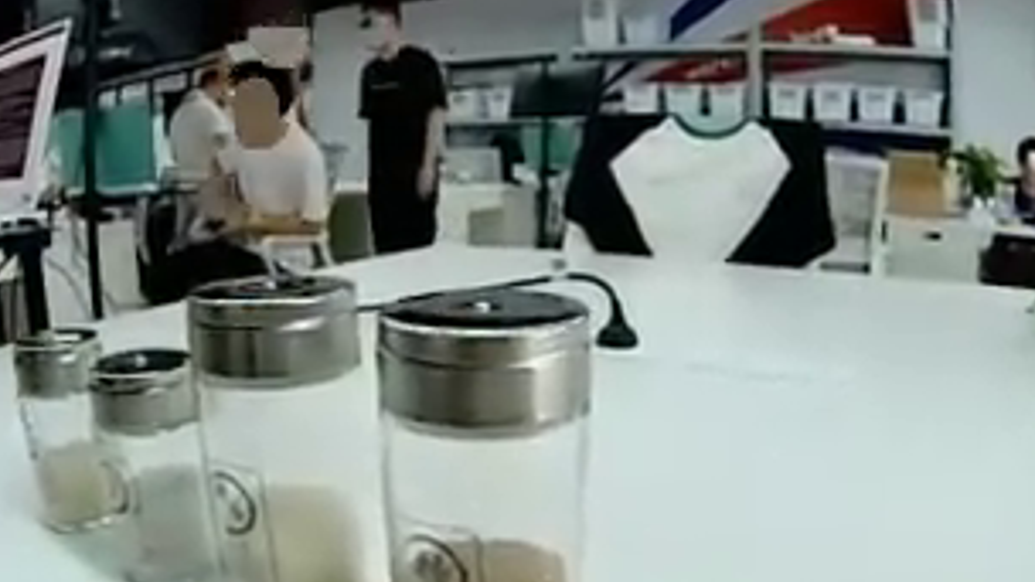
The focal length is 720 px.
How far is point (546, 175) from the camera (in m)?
4.030
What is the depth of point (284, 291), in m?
0.212
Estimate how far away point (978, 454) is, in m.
0.352
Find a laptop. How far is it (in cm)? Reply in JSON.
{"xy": [5, 90], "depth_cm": 76.9}
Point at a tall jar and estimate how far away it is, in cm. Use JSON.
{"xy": [481, 365], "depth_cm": 15.6}
